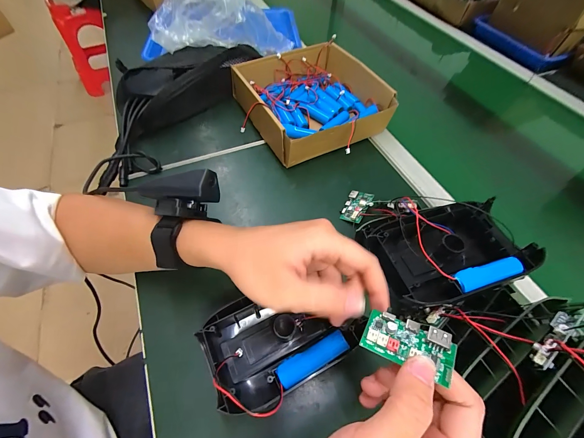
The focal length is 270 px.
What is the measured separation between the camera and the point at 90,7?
1.402m

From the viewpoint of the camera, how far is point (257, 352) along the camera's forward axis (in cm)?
26.5

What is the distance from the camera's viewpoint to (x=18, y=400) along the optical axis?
0.230 metres

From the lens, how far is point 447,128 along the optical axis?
943 mm

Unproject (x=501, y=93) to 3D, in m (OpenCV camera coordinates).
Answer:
(0.627, -0.376, 0.794)

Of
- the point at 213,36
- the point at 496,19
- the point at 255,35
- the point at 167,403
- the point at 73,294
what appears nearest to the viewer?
the point at 167,403

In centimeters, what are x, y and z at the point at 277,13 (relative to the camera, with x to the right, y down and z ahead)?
(-3.6, -51.2, 66.1)

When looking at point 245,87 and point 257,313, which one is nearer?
point 257,313

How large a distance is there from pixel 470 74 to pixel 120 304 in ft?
4.531

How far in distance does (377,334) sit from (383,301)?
1.19 inches

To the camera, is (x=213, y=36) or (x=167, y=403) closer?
(x=167, y=403)

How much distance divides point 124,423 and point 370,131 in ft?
1.795

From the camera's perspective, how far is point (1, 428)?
0.200 metres

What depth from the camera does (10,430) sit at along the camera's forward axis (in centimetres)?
20.6

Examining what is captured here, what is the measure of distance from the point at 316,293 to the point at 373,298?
50 mm

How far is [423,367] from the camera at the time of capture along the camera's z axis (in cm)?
15.6

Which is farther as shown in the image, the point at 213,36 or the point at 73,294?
the point at 73,294

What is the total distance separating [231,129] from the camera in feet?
1.467

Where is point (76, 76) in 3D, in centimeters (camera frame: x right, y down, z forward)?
(-134.8, -89.3, 165.7)

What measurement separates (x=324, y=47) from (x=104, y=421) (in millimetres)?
658

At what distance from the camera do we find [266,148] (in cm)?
43.9

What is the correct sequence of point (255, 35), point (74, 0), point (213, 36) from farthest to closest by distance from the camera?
1. point (74, 0)
2. point (255, 35)
3. point (213, 36)

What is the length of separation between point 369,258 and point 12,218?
0.307 m
